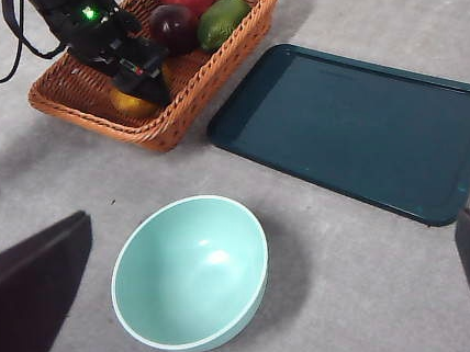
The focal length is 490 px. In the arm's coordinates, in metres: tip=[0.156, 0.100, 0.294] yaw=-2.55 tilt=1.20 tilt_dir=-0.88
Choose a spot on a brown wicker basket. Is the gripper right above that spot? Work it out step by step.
Brown wicker basket: pixel (201, 81)
Going straight down, the gripper lands: below the picture
Offset right in the picture ≈ -0.125 m
Offset up in the picture ≈ 0.311 m
Picture right, in the arm's axes = (cos(yaw), sin(yaw)) = (cos(-2.55), sin(-2.55)) = (-0.830, -0.558)
Picture up, in the arm's axes = (-sin(yaw), cos(yaw)) = (0.558, -0.830)
Move = offset right × picture right + offset up × picture up = -0.125 × (-0.830, -0.558) + 0.311 × (0.558, -0.830) = (0.277, -0.188) m
Target = tip + move = (0.156, 0.100) + (0.277, -0.188) = (0.433, -0.088) m
Length of the move = √(0.277² + (-0.188)²) = 0.335 m
Lined up (within 0.02 m)? 0.335 ≥ 0.02, so no
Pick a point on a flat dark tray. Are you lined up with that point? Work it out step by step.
Flat dark tray: pixel (358, 131)
Going straight down, the gripper lands: below the picture
Offset right in the picture ≈ 0.022 m
Offset up in the picture ≈ 0.270 m
Picture right, in the arm's axes = (cos(yaw), sin(yaw)) = (cos(-2.55), sin(-2.55)) = (-0.830, -0.558)
Picture up, in the arm's axes = (-sin(yaw), cos(yaw)) = (0.558, -0.830)
Move = offset right × picture right + offset up × picture up = 0.022 × (-0.830, -0.558) + 0.270 × (0.558, -0.830) = (0.132, -0.236) m
Target = tip + move = (0.156, 0.100) + (0.132, -0.236) = (0.288, -0.136) m
Length of the move = √(0.132² + (-0.236)²) = 0.270 m
Lined up (within 0.02 m)? 0.270 ≥ 0.02, so no
